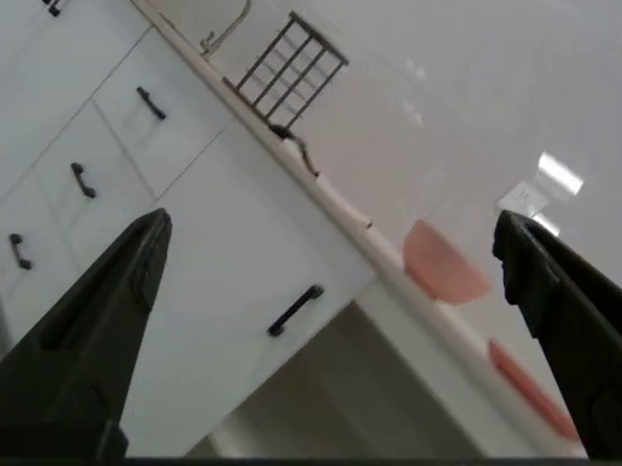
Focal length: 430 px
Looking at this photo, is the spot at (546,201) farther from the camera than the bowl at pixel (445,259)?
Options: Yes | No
Yes
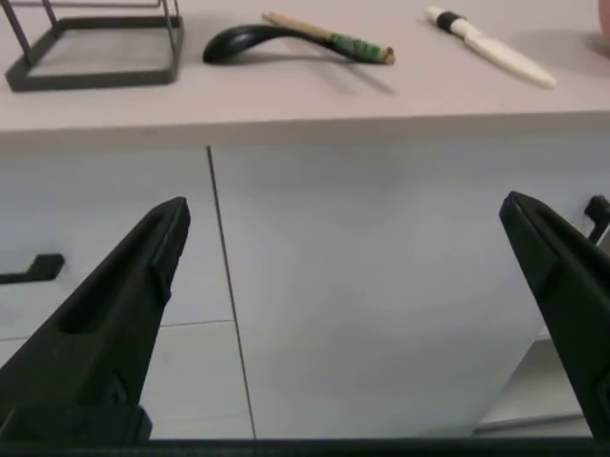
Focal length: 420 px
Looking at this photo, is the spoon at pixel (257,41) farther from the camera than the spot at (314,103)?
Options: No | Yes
Yes
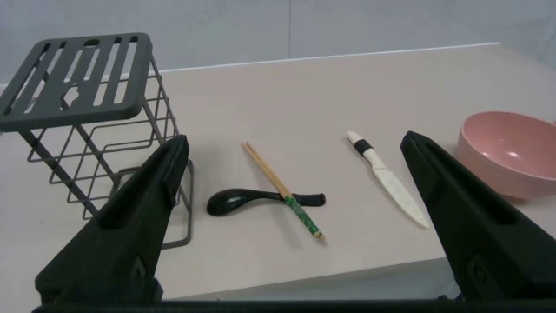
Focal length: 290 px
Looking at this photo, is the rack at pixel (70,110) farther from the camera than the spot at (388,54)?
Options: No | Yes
No
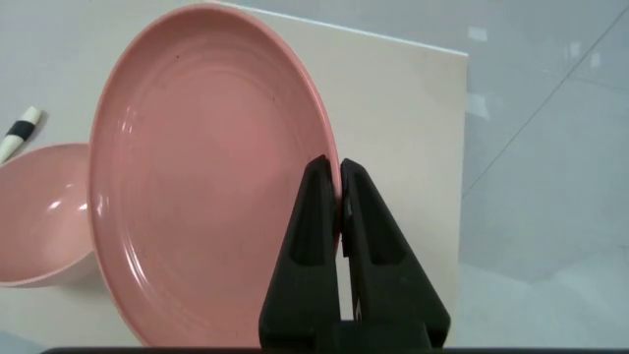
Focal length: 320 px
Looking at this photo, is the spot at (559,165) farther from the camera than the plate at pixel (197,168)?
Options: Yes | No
Yes
